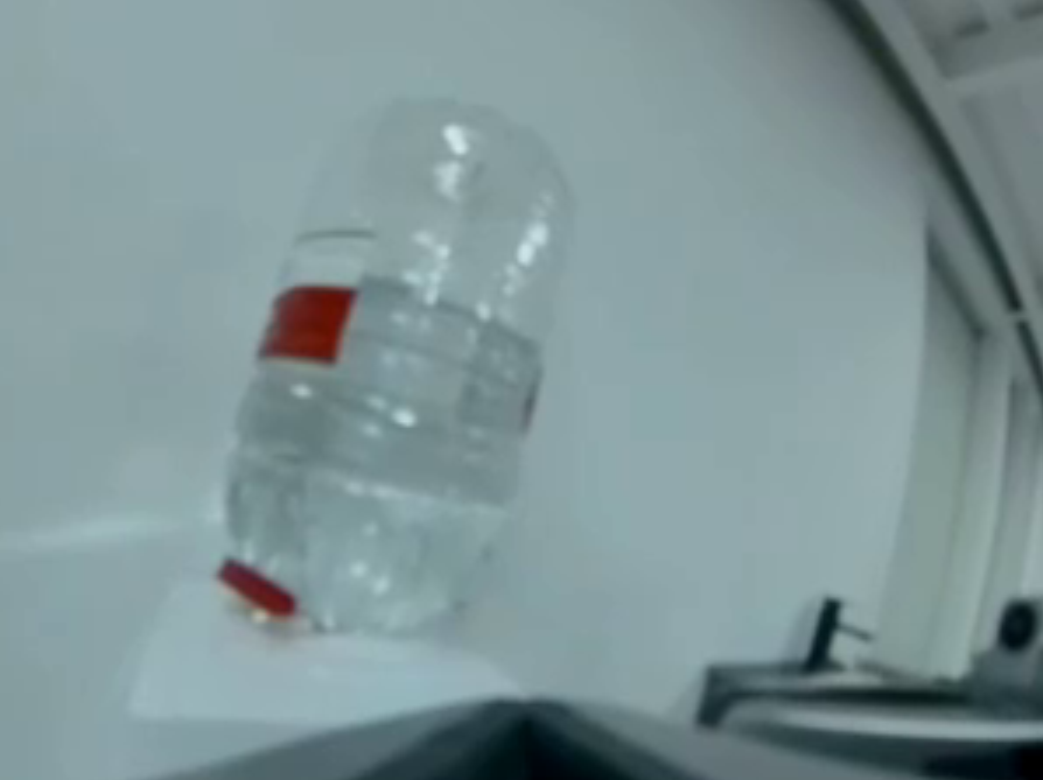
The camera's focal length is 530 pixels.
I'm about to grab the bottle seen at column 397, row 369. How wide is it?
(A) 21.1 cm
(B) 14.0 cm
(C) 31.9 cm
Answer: (A) 21.1 cm
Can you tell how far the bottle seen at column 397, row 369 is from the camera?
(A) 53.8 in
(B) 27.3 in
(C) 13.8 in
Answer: (C) 13.8 in
